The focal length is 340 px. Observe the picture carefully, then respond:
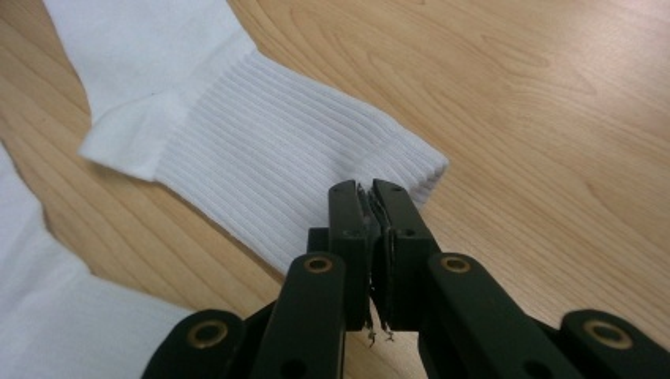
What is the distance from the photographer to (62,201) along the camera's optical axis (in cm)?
14.8

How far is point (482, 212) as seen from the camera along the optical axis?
143 millimetres

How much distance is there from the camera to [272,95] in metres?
0.16

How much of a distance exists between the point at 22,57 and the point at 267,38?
5.07 inches

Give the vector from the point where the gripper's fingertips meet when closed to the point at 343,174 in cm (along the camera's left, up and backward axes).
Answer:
(0.5, 1.3, -2.9)

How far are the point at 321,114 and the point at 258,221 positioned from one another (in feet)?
0.19

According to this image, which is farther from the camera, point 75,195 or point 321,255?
point 75,195

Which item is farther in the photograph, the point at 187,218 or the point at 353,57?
the point at 353,57

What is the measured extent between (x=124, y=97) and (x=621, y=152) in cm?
23.4

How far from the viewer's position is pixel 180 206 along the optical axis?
0.14 m

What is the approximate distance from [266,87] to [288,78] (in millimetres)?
12

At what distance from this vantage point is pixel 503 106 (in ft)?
0.54

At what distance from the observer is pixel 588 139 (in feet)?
0.51

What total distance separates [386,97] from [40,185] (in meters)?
0.16

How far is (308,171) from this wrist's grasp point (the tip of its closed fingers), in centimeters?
3.8

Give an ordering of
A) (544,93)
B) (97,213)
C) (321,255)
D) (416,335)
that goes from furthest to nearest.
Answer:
(544,93), (97,213), (416,335), (321,255)

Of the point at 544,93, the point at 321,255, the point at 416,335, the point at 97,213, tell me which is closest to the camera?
the point at 321,255

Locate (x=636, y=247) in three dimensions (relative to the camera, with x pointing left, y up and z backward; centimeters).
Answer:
(-12.1, -2.3, -13.7)

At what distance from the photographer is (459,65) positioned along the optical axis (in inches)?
6.86

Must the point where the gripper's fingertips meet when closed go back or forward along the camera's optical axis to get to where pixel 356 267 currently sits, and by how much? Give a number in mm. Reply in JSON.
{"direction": "back", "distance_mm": 35}

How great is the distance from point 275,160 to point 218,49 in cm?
7.5

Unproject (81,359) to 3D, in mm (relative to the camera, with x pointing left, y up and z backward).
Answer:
(90, -60, -121)

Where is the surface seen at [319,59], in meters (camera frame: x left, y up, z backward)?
(0.007, 0.067, -0.177)

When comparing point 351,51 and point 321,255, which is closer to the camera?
point 321,255

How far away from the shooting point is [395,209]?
3.50 inches

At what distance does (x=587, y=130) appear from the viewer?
15.8 centimetres

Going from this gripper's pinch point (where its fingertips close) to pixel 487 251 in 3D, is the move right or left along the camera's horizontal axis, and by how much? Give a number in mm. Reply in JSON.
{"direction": "right", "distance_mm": 52}
